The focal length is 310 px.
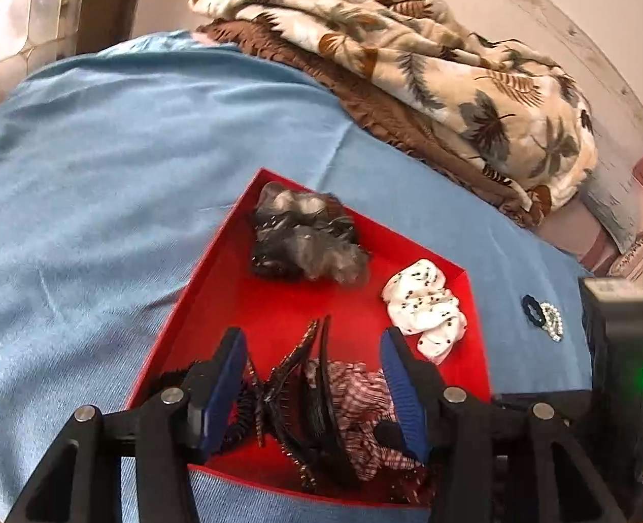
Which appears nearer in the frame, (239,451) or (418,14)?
(239,451)

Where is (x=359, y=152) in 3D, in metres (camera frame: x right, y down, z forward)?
(0.060, -0.171, 0.465)

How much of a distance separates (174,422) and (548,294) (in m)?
0.587

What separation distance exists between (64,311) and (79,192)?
0.384ft

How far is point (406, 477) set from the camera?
16.6 cm

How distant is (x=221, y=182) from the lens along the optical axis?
28.5cm

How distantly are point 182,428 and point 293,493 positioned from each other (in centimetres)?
8.6

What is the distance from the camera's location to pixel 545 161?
0.519m

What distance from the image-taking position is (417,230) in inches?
15.18

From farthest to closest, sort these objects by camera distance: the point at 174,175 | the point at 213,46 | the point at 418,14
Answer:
1. the point at 418,14
2. the point at 213,46
3. the point at 174,175

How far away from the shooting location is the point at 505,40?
57.7 centimetres

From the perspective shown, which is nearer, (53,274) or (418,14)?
(53,274)

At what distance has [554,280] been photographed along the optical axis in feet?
1.668

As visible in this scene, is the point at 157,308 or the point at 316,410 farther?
the point at 157,308

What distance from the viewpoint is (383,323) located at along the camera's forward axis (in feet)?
0.833

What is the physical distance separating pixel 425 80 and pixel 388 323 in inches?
17.71

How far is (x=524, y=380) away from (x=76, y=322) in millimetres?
425

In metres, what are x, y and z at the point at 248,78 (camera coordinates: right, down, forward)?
(-0.126, -0.319, 0.467)

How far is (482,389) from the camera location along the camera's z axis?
21.5cm

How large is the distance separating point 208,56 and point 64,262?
449 mm

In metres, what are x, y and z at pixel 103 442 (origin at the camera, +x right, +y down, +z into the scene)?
(-0.058, 0.049, 0.058)

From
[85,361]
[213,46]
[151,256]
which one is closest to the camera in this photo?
[85,361]

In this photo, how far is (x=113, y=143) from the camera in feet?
0.844
